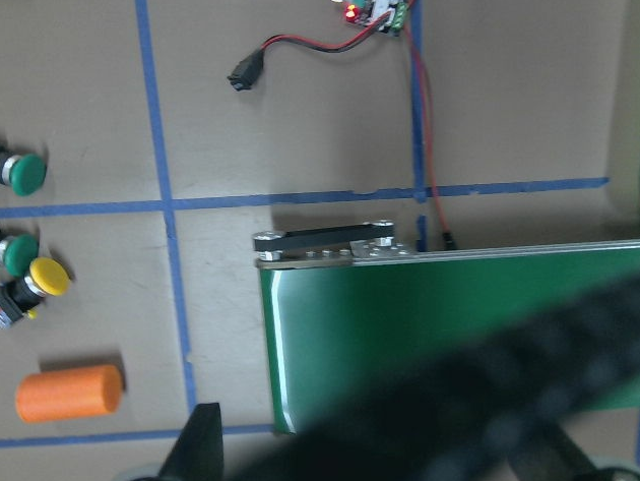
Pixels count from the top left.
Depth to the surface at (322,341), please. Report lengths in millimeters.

402

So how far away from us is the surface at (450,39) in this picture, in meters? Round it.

0.42

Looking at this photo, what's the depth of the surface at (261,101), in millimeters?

430

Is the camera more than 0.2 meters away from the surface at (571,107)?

Yes

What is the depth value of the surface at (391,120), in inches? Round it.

17

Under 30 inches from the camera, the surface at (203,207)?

Yes

